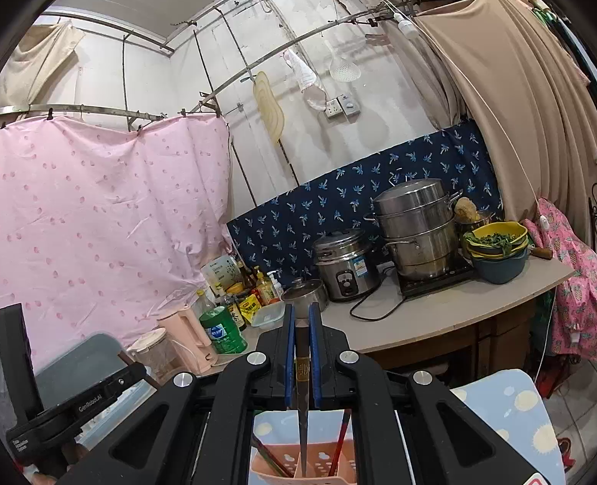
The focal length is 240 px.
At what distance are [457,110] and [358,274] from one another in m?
0.924

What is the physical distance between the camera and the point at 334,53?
2.835 ft

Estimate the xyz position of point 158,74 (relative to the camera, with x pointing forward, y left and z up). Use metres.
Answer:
(1.153, 1.000, 1.210)

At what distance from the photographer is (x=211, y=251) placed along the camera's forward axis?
48.37 inches

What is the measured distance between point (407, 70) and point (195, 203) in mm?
1312

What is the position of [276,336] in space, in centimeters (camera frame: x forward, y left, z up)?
(9.6, 0.9, -4.0)

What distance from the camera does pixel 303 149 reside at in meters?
1.218

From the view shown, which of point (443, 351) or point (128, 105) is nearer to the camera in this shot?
point (443, 351)

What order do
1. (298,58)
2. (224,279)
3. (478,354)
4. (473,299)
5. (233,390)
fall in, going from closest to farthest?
(233,390) < (473,299) < (478,354) < (298,58) < (224,279)

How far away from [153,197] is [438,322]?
1.203 metres

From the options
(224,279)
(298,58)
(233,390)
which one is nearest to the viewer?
(233,390)

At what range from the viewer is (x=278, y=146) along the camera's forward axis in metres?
1.254

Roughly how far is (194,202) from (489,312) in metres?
1.276

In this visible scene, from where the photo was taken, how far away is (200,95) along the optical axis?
1.184 m

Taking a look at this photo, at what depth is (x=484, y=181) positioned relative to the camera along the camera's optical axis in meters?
0.780

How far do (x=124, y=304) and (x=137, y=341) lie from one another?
6.33 inches

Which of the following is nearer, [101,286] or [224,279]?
[101,286]

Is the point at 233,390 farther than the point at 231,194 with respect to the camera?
No

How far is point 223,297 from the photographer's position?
40.48 inches

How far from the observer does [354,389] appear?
67mm

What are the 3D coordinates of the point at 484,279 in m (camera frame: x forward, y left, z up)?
(0.608, -0.624, -0.116)

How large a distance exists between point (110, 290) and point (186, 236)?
0.500 metres

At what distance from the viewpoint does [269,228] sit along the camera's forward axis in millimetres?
1276
